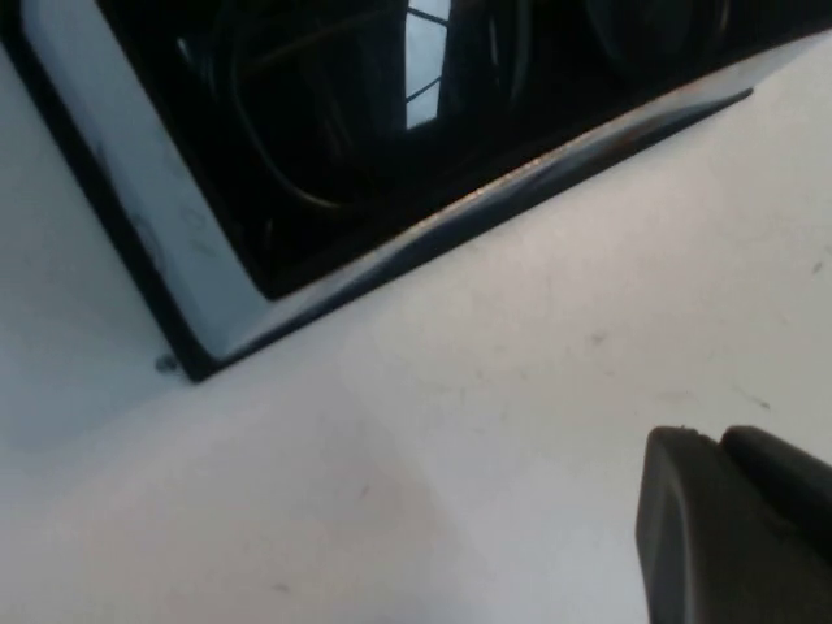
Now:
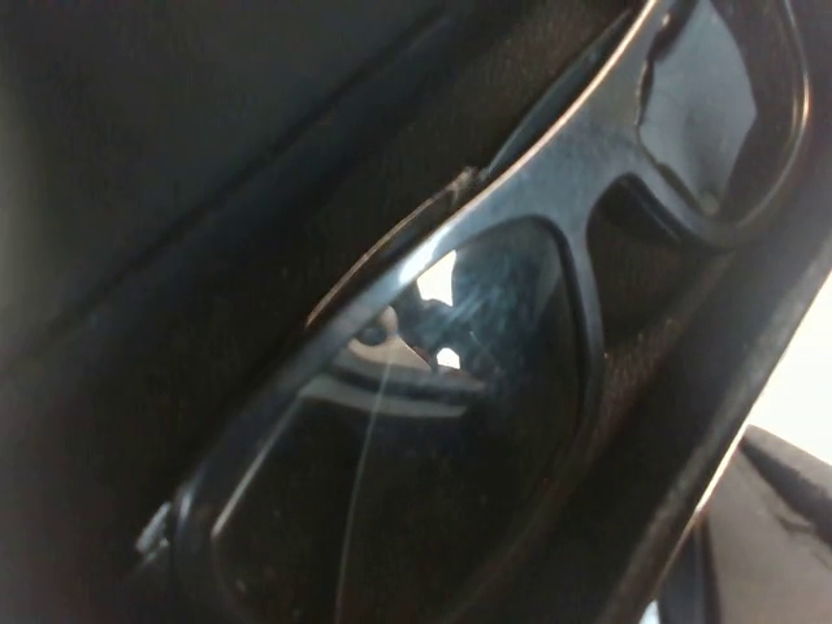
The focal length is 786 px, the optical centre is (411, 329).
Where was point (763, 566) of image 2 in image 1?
on the gripper
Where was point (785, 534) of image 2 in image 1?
on the gripper
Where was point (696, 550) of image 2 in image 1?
on the gripper
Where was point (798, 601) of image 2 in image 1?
on the gripper
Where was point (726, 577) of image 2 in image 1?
on the gripper
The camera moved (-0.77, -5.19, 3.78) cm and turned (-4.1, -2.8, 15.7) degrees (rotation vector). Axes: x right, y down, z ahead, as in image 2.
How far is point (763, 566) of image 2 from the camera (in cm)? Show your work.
In image 1: it moves with the camera, so can't triangulate
Estimated depth ≈ 6.7 cm
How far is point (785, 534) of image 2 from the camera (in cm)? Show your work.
In image 1: it moves with the camera, so can't triangulate
Estimated depth ≈ 7.5 cm
